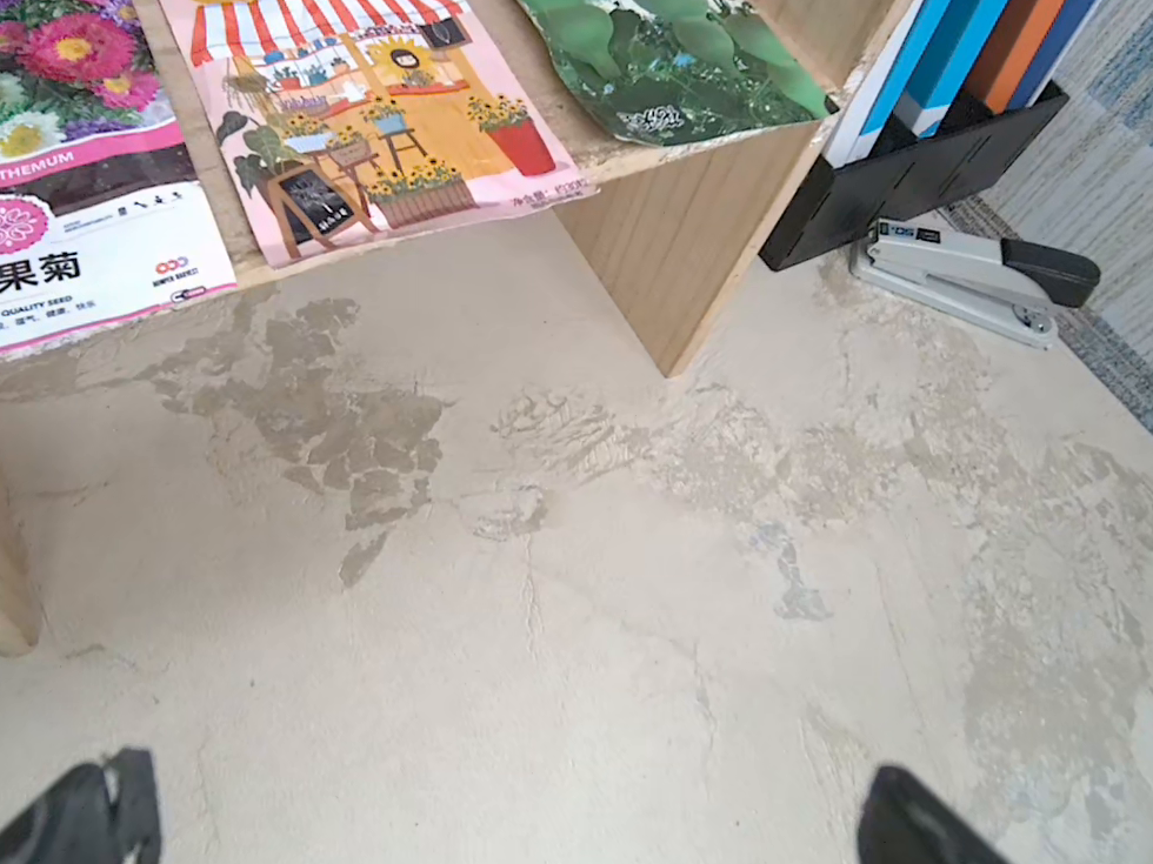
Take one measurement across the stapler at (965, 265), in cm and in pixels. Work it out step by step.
Real size ~ 14.3 cm
Edges: (871, 230), (1074, 307)
Size in the image = sqrt((1074 - 871)**2 + (307 - 230)**2) = 217 px
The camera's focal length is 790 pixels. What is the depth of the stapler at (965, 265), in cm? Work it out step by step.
Depth = focal length * real size / size in the image = 790 * 14.3 / 217 = 52.1 cm
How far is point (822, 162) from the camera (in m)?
0.513
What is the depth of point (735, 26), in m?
0.338
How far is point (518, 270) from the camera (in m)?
0.536
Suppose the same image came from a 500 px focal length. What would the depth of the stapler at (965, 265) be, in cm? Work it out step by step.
Depth = focal length * real size / size in the image = 500 * 14.3 / 217 = 32.9 cm
